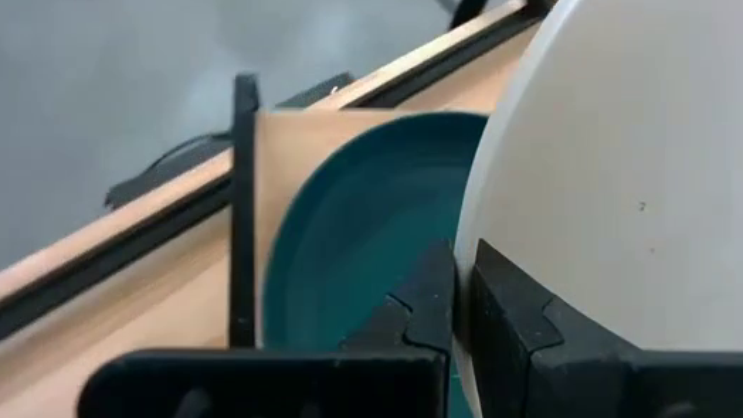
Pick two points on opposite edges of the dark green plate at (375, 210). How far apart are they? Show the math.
True size ≈ 14.6 cm
Opposite edges: (262, 314), (483, 117)
Size in pixels = sqrt((483 - 262)^2 + (314 - 117)^2) = 296 px
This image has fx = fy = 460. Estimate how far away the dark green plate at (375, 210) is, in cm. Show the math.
Depth = focal length * true size / size in pixels = 460 * 14.6 / 296 = 22.7 cm
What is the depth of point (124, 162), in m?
1.126
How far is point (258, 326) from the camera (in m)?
0.190
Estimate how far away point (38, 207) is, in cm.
104.0
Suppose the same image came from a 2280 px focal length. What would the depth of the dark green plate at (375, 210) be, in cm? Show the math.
Depth = focal length * true size / size in pixels = 2280 * 14.6 / 296 = 112.5 cm
